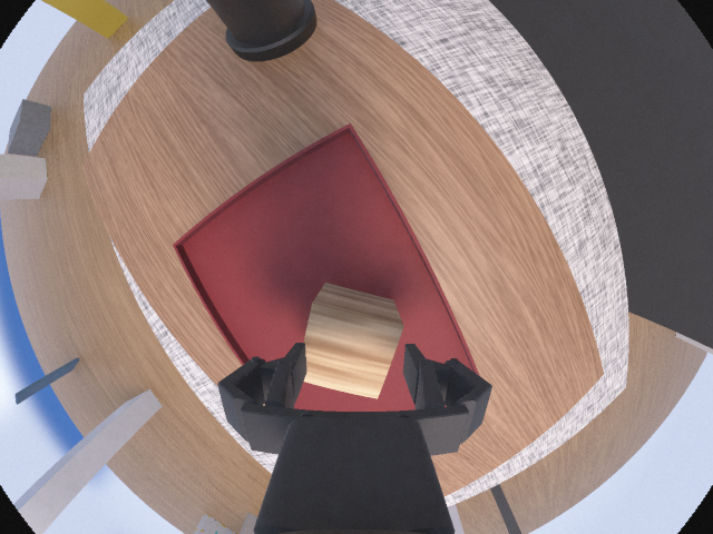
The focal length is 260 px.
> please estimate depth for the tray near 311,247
Its depth is about 203 mm.
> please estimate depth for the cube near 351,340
Its depth is about 154 mm.
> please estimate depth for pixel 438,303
Its depth is about 208 mm.
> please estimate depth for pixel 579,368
Its depth is about 221 mm.
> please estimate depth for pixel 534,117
Its depth is about 181 mm.
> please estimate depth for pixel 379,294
Its depth is about 207 mm.
